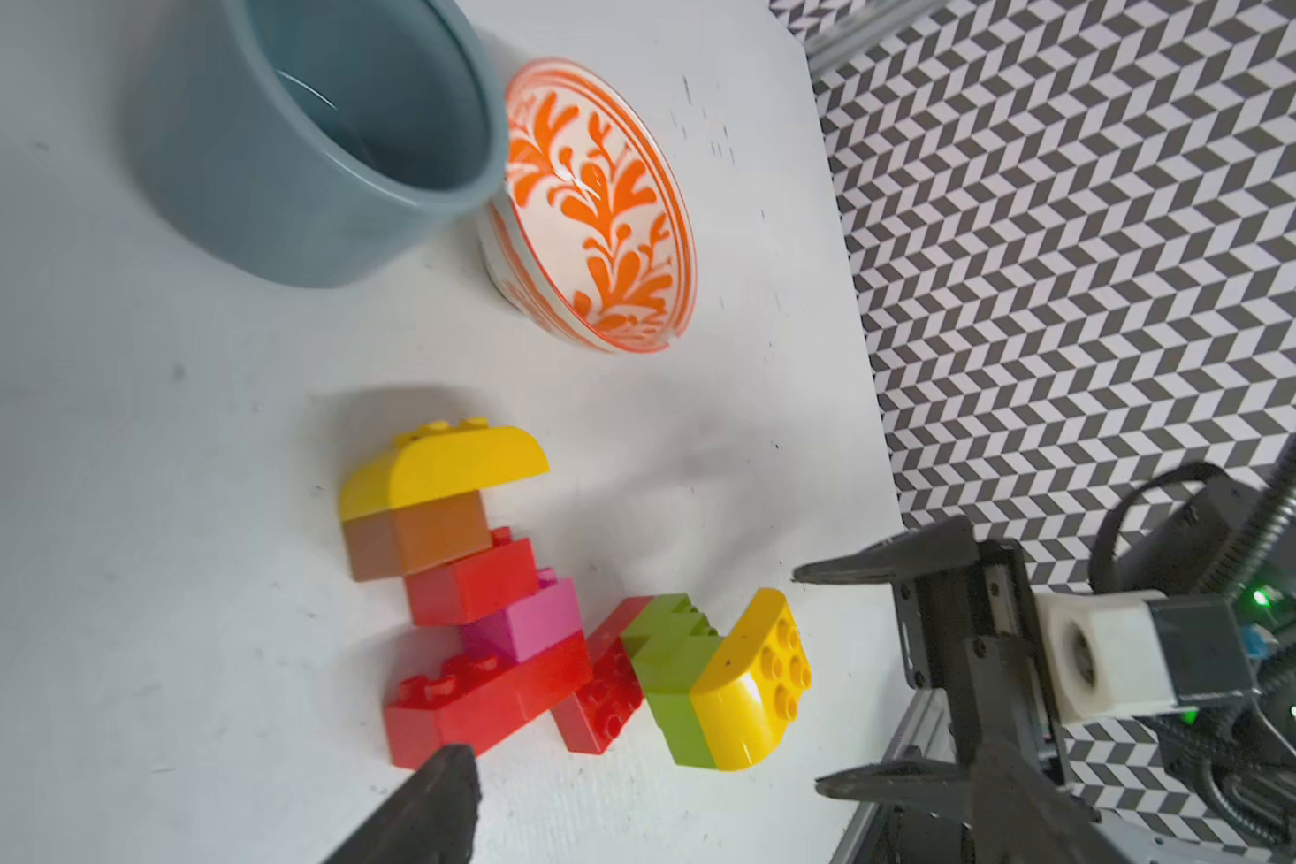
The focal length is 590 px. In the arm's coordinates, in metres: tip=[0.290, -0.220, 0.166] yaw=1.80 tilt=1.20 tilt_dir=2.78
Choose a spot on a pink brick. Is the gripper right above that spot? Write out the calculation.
Pink brick: at (539, 620)
Going straight down, the gripper lands at: (277, 734)
Gap right in the image ≈ 0.067 m
Gap up in the image ≈ 0.034 m
Image right, in the arm's axes = (cos(yaw), sin(yaw)) = (cos(1.80), sin(1.80)) = (-0.227, 0.974)
Image up, in the arm's axes = (-sin(yaw), cos(yaw)) = (-0.974, -0.227)
Move = gap right × image right + gap up × image up = 0.067 × (-0.227, 0.974) + 0.034 × (-0.974, -0.227) = (-0.048, 0.058) m
Goal = tip + move = (0.290, -0.220) + (-0.048, 0.058) = (0.242, -0.162) m
Distance to move = √((-0.048)² + 0.058²) = 0.075 m
Lined up (within 0.02 m)? 0.075 ≥ 0.02, so no
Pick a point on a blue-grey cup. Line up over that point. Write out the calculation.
Blue-grey cup: at (292, 38)
Going straight down, the gripper lands at: (277, 734)
Gap right in the image ≈ -0.060 m (measured in the arm's xy plane; from this camera angle, the point appears right of the landing spot)
Gap up in the image ≈ 0.173 m
Image right, in the arm's axes = (cos(yaw), sin(yaw)) = (cos(1.80), sin(1.80)) = (-0.227, 0.974)
Image up, in the arm's axes = (-sin(yaw), cos(yaw)) = (-0.974, -0.227)
Move = gap right × image right + gap up × image up = -0.060 × (-0.227, 0.974) + 0.173 × (-0.974, -0.227) = (-0.155, -0.098) m
Goal = tip + move = (0.290, -0.220) + (-0.155, -0.098) = (0.135, -0.318) m
Distance to move = √((-0.155)² + (-0.098)²) = 0.183 m
Lined up before the move (within 0.02 m)? 0.183 ≥ 0.02, so no
